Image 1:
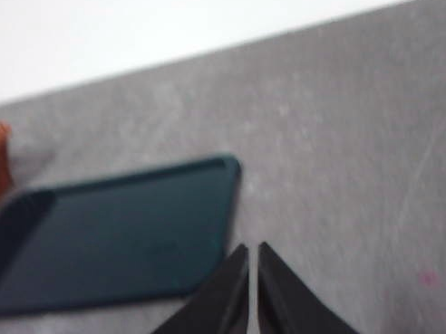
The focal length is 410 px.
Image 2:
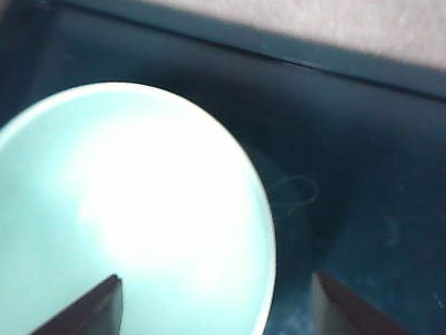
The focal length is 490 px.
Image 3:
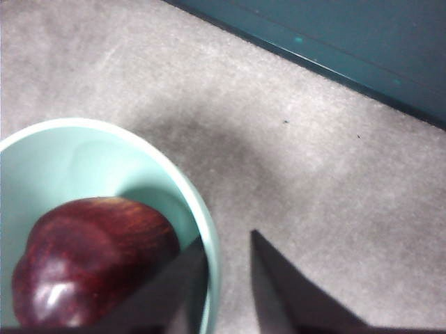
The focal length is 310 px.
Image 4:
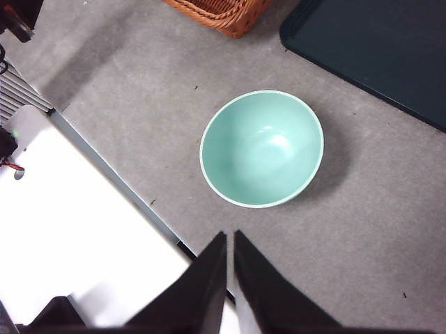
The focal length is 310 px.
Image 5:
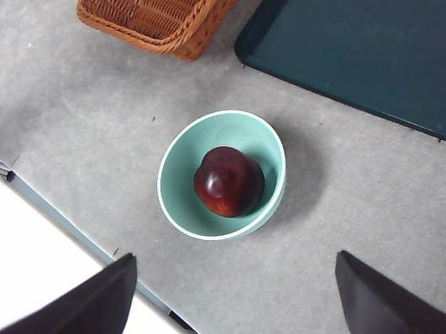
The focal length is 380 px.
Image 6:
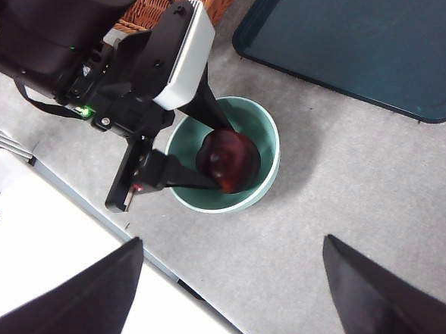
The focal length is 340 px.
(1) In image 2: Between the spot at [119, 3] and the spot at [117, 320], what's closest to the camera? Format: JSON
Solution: {"answer": "spot at [117, 320]"}
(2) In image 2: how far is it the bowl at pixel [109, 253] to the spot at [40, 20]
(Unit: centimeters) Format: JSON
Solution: {"answer_cm": 12.4}
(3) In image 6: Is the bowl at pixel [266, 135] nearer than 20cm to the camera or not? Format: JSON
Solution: {"answer": false}
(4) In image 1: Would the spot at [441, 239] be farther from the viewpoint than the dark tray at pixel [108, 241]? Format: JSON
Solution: {"answer": false}
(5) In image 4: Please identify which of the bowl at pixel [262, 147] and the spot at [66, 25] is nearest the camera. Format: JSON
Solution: {"answer": "bowl at pixel [262, 147]"}
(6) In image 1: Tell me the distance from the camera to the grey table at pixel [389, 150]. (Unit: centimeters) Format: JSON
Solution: {"answer_cm": 34.3}
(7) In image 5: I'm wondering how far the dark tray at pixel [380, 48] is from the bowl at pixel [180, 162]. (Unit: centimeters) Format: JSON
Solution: {"answer_cm": 22.4}
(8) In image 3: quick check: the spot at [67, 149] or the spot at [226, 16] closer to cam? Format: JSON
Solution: {"answer": "spot at [67, 149]"}
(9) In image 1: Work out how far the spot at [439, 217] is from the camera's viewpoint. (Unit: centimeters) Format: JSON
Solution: {"answer_cm": 26.9}
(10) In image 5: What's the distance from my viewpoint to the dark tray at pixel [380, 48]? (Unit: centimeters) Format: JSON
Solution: {"answer_cm": 36.7}
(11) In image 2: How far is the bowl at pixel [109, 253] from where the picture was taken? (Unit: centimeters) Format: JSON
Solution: {"answer_cm": 22.2}
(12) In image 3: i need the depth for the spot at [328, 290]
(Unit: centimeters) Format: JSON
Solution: {"answer_cm": 14.4}
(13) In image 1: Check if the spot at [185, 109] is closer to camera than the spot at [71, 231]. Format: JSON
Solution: {"answer": false}
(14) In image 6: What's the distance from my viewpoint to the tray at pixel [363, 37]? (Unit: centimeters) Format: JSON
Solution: {"answer_cm": 36.5}
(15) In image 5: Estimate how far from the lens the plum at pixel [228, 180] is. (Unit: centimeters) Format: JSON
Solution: {"answer_cm": 32.0}
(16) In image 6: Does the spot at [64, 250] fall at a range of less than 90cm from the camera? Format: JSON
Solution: {"answer": true}
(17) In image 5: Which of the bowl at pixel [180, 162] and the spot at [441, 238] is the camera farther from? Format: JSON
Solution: {"answer": "bowl at pixel [180, 162]"}
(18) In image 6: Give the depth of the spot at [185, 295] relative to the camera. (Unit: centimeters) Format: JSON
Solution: {"answer_cm": 35.2}
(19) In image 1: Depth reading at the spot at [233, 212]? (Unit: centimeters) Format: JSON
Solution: {"answer_cm": 34.4}
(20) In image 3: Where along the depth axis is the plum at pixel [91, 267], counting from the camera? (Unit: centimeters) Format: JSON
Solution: {"answer_cm": 11.0}
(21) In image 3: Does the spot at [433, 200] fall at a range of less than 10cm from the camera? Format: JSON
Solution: {"answer": false}
